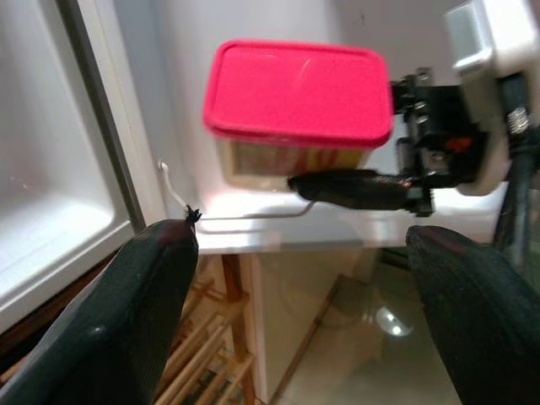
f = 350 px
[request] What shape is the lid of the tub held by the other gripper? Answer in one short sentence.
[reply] It is a rectangle with rounded corners.
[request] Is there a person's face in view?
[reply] No, there isn't.
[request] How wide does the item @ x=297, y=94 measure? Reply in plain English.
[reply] My estimate is 0.093 meters.
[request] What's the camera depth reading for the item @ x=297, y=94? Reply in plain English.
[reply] 0.172 meters from the camera.
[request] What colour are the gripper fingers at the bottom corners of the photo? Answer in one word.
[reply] Black
